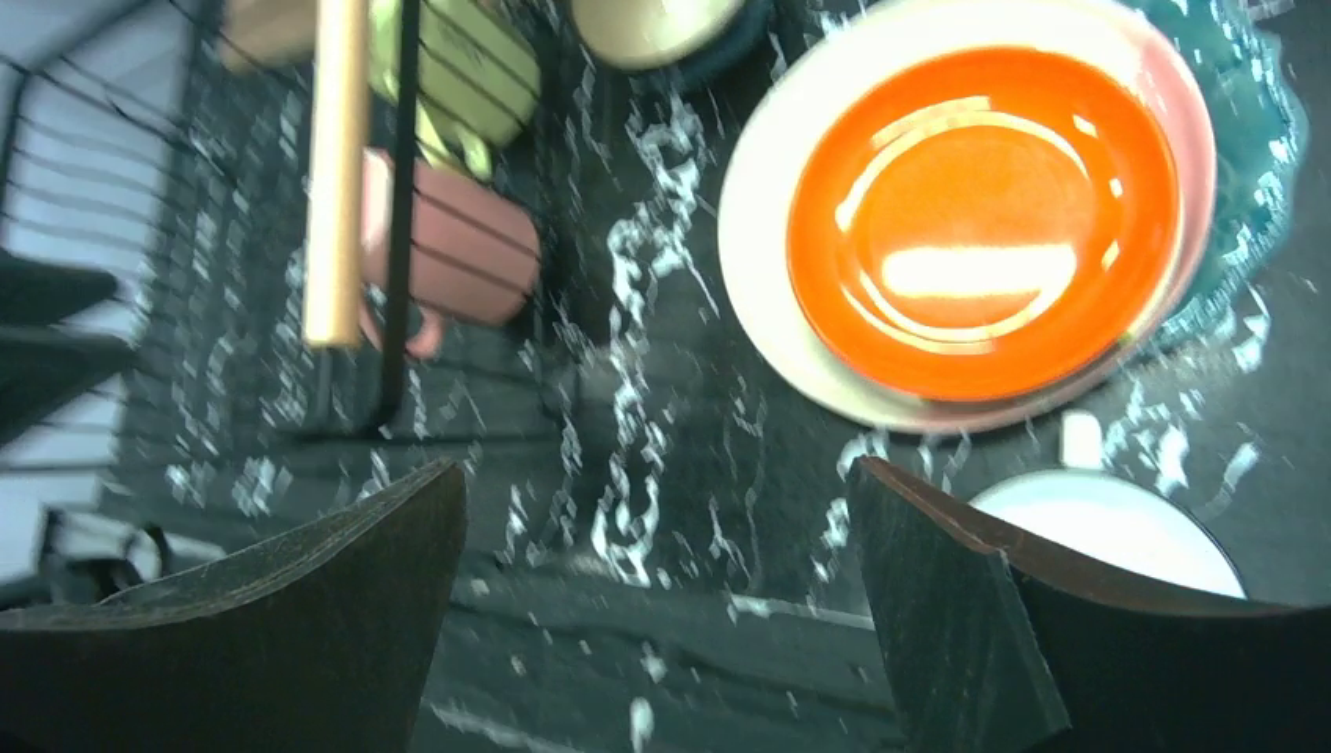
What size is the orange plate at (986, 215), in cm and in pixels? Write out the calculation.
True size ≈ 14.9 cm
Edges: (929, 61), (1038, 388)
Apparent size = sqrt((1038 - 929)^2 + (388 - 61)^2) = 345 px
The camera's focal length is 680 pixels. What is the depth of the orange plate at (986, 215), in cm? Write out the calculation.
Distance = focal length * true size / apparent size = 680 * 14.9 / 345 = 29.4 cm
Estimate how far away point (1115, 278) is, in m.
0.257
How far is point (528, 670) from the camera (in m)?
0.417
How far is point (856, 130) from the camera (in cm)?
31.0
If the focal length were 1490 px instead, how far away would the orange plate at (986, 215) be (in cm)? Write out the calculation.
Distance = focal length * true size / apparent size = 1490 * 14.9 / 345 = 64.4 cm
